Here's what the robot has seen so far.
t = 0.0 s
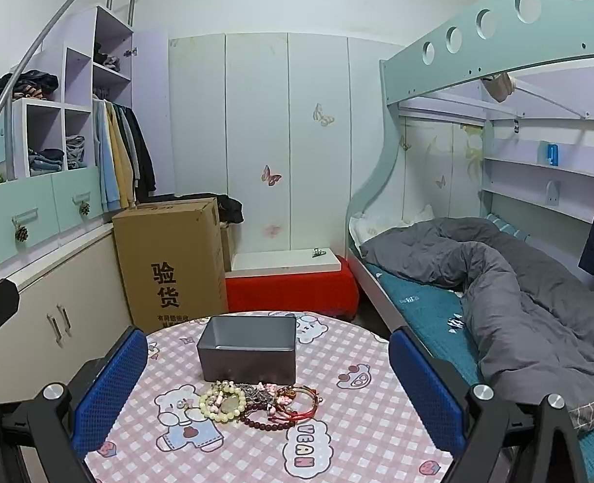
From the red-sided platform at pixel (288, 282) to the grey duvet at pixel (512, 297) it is 1.16 metres.
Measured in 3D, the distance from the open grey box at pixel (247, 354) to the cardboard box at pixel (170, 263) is 0.94 metres.
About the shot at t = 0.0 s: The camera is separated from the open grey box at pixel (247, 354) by 0.40 metres.
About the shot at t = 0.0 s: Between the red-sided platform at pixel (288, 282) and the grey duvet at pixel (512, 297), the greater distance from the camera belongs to the red-sided platform.
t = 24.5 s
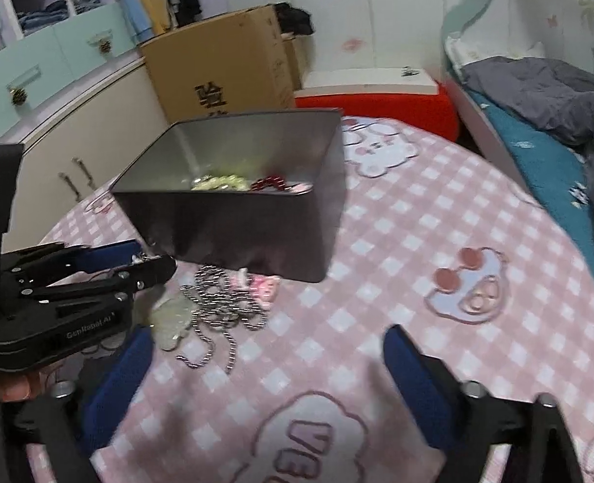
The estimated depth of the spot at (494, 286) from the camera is 0.16 metres.
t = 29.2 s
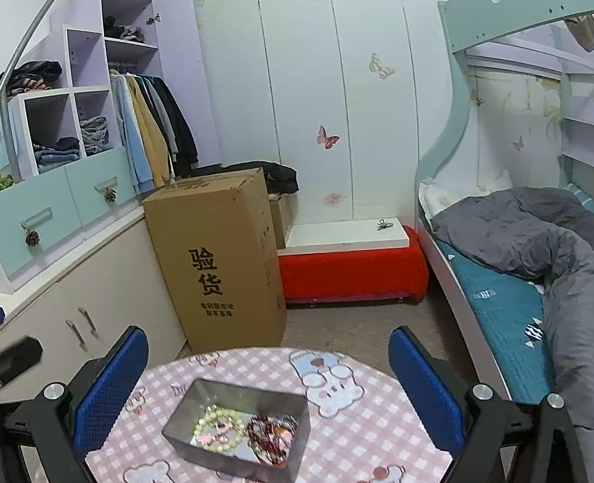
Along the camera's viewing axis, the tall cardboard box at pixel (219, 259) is 1.13 metres out.
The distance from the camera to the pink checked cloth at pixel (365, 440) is 0.29 metres.
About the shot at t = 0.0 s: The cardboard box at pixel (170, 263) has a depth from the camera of 1.21 metres.
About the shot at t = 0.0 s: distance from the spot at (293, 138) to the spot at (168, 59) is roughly 0.99 metres
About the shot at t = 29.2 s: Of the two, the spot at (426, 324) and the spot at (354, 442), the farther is the spot at (426, 324).
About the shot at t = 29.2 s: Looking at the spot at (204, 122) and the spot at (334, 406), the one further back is the spot at (204, 122).
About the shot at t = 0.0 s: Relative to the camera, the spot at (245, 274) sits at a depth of 1.68 metres.
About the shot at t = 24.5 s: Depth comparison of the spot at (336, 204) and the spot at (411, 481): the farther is the spot at (336, 204).
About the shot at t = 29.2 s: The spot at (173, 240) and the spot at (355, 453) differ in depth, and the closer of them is the spot at (355, 453).
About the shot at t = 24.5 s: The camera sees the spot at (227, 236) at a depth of 0.17 metres.
